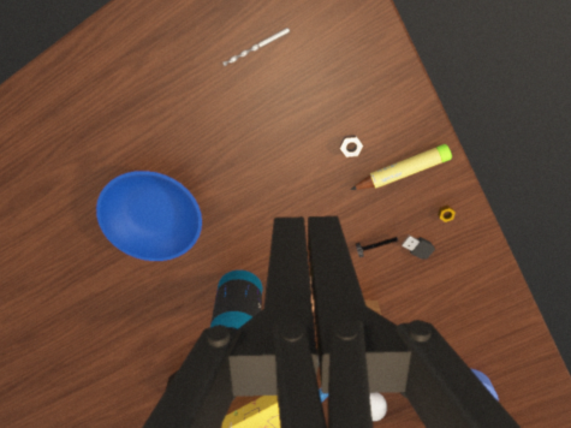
Query: Tell me whether the hand should shift up or down, as the wrist camera sees it, to point at the bolt at (374, 245).
A) down
B) up
Result: A) down
Query: Determine whether the gripper is lined up with the drill bit to a tolerance of 0.05m.
A) Yes
B) No
Result: A) Yes
Query: What side-to-side motion aligns the claw with the bottle?
A) 0.048m to the left
B) 0.048m to the right
Result: A) 0.048m to the left
Query: Where does the bowl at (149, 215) sit, left or right, with respect to the gripper?
A) left
B) right
Result: A) left
